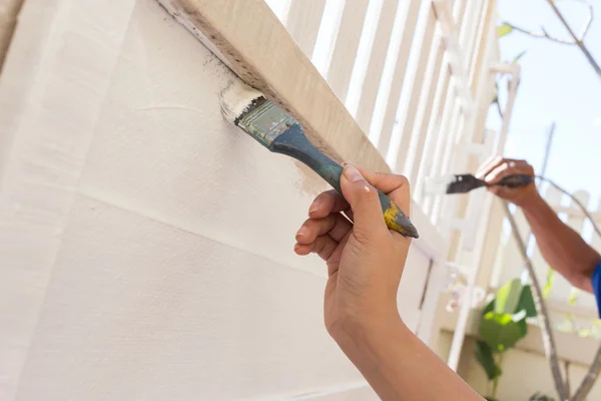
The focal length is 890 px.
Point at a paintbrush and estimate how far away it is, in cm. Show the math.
Pixel: (293, 142)
Endpoints: (223, 90), (416, 235)
Span in the image = √((416 − 223)² + (235 − 90)²) = 241 px
Physical span ≈ 20.0 cm
Distance from the camera = focal length × physical span / span in the image = 890 × 20.0 / 241 = 73.9 cm
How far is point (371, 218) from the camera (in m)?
0.730
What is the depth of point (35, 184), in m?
0.595
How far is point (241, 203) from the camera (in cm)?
79.1
